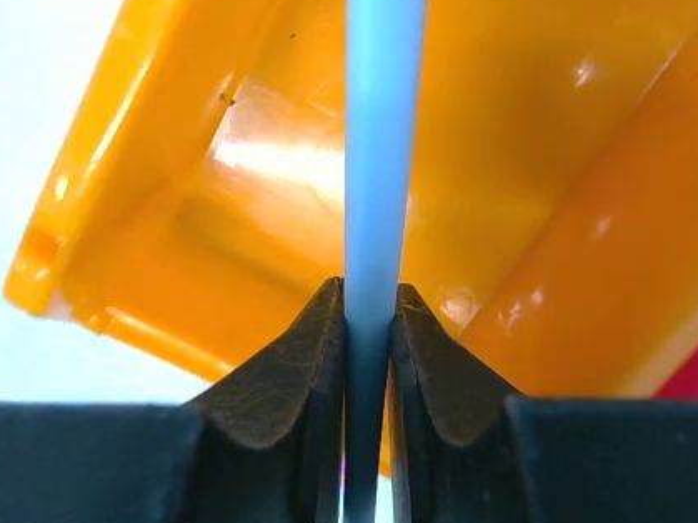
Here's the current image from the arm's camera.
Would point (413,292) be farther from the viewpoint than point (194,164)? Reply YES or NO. NO
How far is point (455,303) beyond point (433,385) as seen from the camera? 4.9 inches
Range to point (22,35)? 7.4 inches
